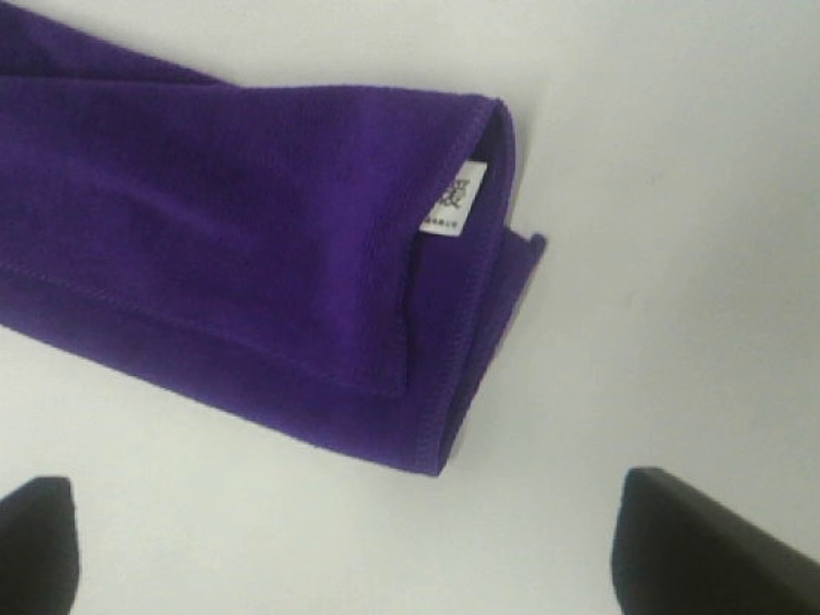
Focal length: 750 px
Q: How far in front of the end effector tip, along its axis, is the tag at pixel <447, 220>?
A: 12.2 cm
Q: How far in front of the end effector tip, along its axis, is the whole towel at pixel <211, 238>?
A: 13.1 cm
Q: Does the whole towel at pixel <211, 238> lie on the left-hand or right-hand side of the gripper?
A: left
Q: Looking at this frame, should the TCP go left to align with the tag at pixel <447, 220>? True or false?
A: false
